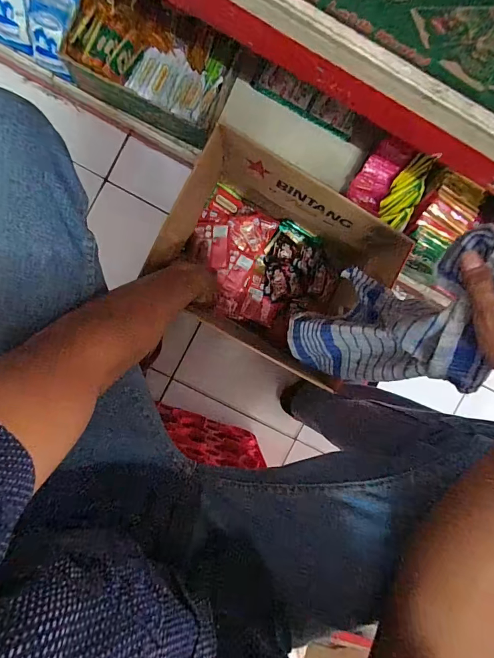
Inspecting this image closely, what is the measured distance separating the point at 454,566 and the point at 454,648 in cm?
5.5

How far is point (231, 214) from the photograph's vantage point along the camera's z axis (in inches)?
29.05

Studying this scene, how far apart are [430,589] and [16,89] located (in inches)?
39.69

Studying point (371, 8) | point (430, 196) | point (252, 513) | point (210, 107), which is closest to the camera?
point (371, 8)

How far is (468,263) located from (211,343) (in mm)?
820

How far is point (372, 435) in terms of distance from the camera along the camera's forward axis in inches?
19.92

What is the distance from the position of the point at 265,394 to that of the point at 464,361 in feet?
2.660

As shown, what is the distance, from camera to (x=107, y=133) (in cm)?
75.3

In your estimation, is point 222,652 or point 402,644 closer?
point 222,652

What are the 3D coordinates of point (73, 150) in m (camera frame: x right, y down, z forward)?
(-0.367, -0.376, 0.783)

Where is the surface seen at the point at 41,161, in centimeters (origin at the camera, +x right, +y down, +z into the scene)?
(-15.7, -12.7, 28.2)

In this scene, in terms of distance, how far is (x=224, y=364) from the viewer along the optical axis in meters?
1.109

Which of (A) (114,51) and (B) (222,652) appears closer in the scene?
(B) (222,652)

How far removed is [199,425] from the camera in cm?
73.3

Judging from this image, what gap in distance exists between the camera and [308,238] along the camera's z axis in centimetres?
73.4

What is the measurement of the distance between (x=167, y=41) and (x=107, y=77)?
0.112m

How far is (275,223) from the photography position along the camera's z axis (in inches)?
28.51

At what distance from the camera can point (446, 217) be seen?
26.26 inches

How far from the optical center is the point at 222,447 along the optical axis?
0.670 metres

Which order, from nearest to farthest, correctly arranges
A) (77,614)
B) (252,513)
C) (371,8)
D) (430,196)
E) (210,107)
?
(77,614) → (371,8) → (252,513) → (210,107) → (430,196)

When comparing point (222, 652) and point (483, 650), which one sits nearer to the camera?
point (222, 652)

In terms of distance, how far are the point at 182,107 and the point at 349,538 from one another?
64.0 cm

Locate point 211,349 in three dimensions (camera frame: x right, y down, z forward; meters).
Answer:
(-0.103, 0.059, 1.092)
